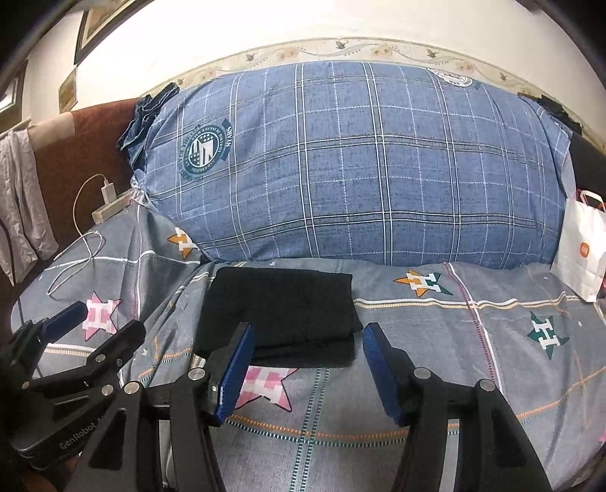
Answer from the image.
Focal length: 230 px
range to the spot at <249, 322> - 28.2 centimeters
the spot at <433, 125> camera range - 36.3 centimeters
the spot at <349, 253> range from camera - 48.6 centimeters
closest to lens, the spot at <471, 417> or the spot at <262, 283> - the spot at <471, 417>
